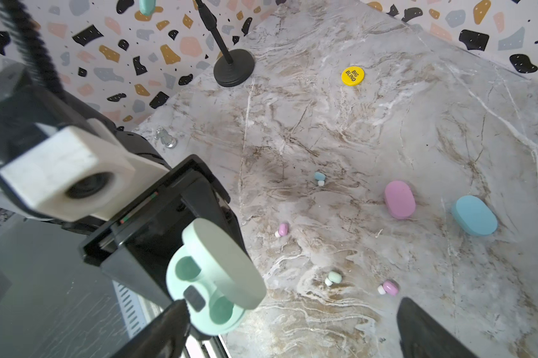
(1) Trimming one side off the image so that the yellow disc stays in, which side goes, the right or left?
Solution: Left.
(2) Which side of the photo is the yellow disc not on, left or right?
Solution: Left.
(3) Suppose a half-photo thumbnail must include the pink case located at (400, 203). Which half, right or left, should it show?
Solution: Right.
